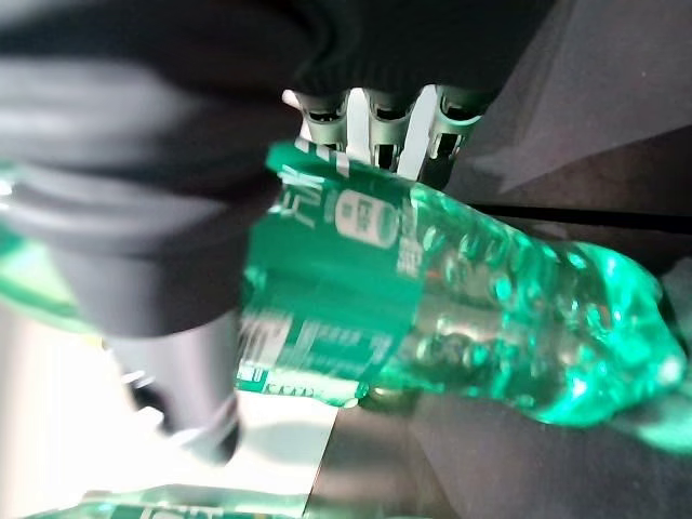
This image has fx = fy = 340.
The 3D distance between the spot at pixel column 653, row 278 and the spot at pixel column 164, row 340 comes to 163 mm.
Behind the spot at pixel column 58, row 319, at a greater camera distance, sits the spot at pixel column 629, row 486, by 41 mm.
Along the camera's viewing axis, the spot at pixel column 164, row 340 is 68 mm out.
